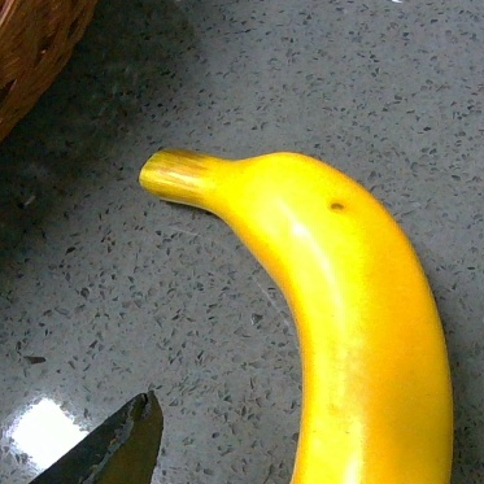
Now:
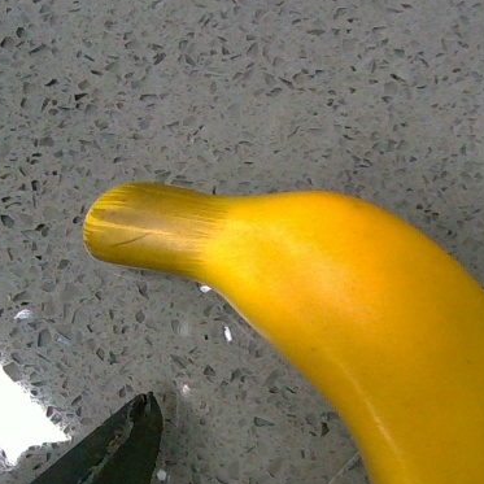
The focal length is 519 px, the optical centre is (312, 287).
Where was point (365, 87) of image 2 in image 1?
out of view
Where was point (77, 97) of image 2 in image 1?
[469, 109]
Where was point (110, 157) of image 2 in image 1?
out of view
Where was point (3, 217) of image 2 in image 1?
[452, 176]
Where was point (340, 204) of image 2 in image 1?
out of view
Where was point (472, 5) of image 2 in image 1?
out of view
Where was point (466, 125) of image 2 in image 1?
out of view
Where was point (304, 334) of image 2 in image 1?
out of view
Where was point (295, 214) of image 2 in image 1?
out of view
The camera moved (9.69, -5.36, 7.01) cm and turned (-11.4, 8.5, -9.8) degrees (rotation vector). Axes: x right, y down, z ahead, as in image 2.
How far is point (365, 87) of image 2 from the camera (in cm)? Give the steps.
In image 1: out of view, so can't triangulate
Depth ≈ 12.8 cm
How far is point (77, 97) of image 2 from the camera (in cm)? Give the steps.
In image 1: (469, 109)
Lens distortion: small
Corrected for the turn = (469, 109) rotated by (11.4, -8.5, 9.8) degrees = (436, 19)
Disparity in x = 436 - 77 = 359 px
Pixels from centre = 436 - 312 = 124 px
Depth = (focal length * move right - pixels from centre * move ahead) / disparity = (519 * 9.69 - 124 * 7.01) / 359 = (5029.11 - 869.24) / 359 = 4159.87 / 359 = 11.6 cm
